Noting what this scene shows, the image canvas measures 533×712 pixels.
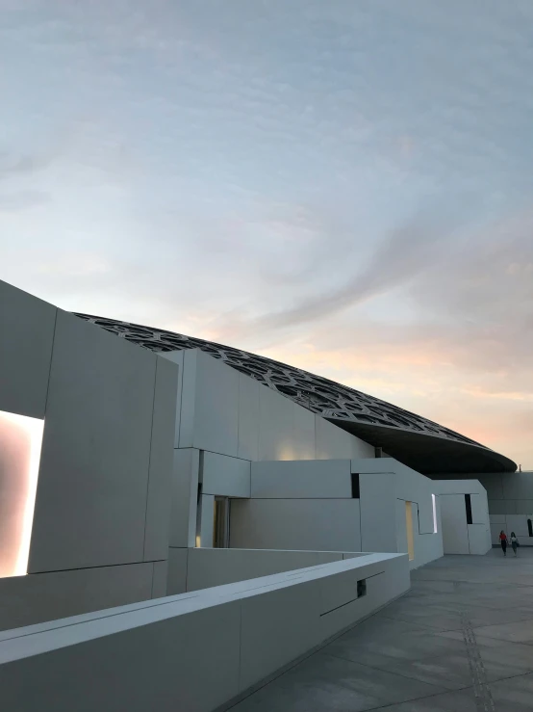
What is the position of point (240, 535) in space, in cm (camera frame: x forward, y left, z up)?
(2019, 103, -694)

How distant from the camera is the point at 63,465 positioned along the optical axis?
9547 mm

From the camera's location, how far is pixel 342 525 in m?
18.6

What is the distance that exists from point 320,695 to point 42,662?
2.93 m

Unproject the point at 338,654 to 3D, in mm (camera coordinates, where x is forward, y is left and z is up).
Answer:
(6340, -873, -3633)

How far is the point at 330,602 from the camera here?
720 centimetres

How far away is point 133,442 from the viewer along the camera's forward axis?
11.3 meters

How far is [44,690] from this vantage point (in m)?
3.01

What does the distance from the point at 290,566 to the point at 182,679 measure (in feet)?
32.3

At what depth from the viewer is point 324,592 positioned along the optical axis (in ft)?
23.0

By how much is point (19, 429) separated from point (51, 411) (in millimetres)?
605

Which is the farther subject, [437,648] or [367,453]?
[367,453]

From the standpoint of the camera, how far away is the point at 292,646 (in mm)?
5867

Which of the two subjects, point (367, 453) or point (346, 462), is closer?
point (346, 462)

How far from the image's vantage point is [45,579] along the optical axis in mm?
9023

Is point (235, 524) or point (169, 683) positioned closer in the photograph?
point (169, 683)

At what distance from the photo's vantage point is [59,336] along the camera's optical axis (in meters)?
9.60

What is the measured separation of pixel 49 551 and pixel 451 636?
671 cm

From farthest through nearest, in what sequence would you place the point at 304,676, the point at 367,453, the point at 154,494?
the point at 367,453
the point at 154,494
the point at 304,676

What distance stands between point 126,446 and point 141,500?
1.31 metres

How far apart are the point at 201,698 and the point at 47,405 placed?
252 inches

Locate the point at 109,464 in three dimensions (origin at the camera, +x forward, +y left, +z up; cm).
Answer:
(1055, 319, -220)

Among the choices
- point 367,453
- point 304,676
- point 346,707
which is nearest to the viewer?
point 346,707
